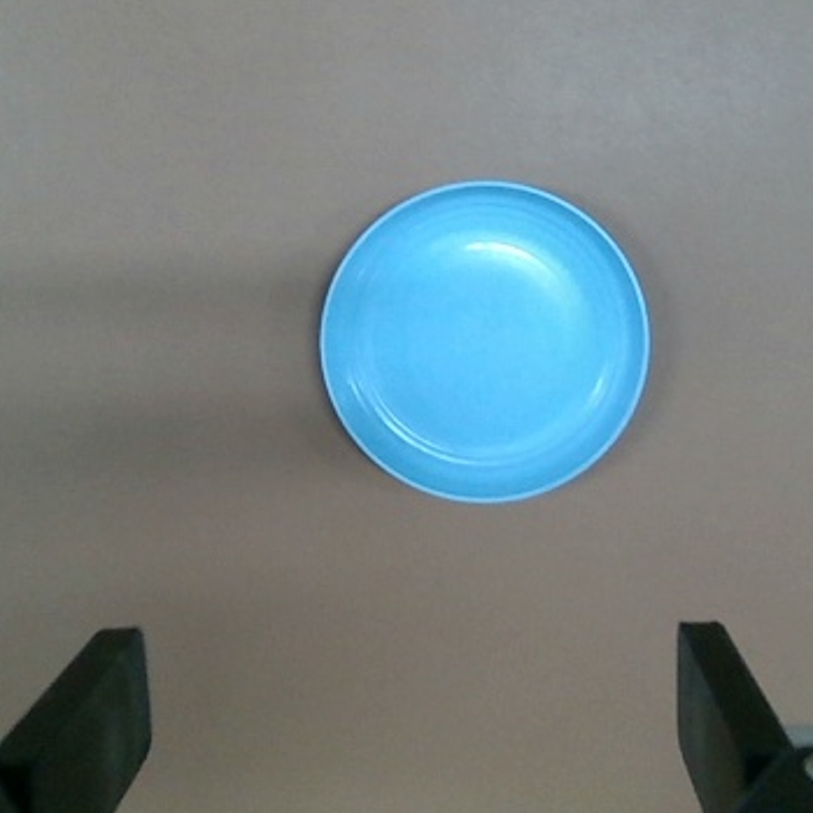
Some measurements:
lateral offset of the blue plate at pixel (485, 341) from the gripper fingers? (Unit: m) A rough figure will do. 0.02 m to the right
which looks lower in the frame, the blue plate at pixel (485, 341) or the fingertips the fingertips
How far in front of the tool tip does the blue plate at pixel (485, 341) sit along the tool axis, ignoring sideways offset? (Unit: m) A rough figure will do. about 0.40 m
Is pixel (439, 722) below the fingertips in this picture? yes
